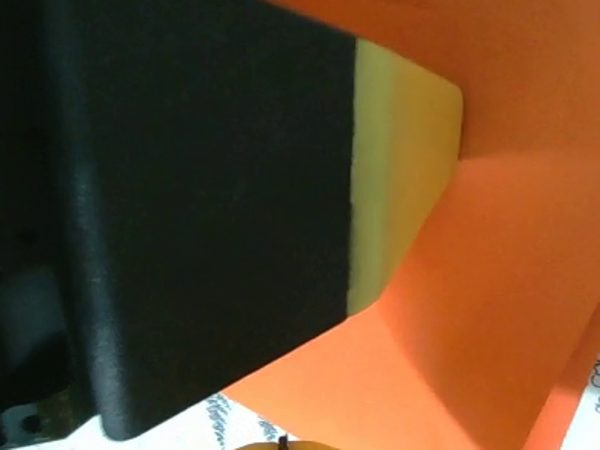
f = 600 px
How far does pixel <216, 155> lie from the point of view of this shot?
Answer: About 6.4 cm.
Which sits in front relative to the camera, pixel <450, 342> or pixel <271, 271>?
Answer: Pixel <271, 271>.
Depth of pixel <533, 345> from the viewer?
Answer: About 10.6 cm.
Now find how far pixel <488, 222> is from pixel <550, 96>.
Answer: About 2.3 cm.
